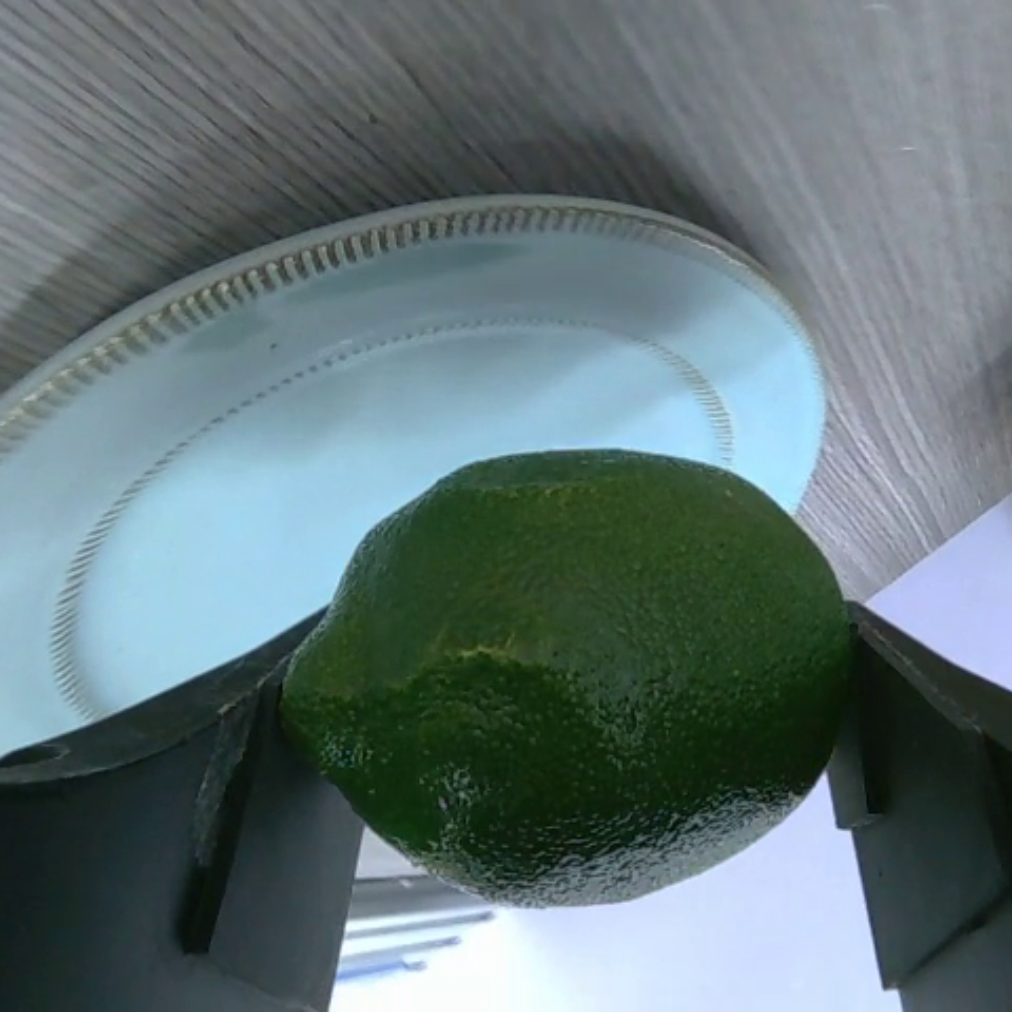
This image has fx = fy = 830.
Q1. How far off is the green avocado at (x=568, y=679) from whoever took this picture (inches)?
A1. 3.4 inches

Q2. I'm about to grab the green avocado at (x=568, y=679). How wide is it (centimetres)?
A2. 6.5 centimetres

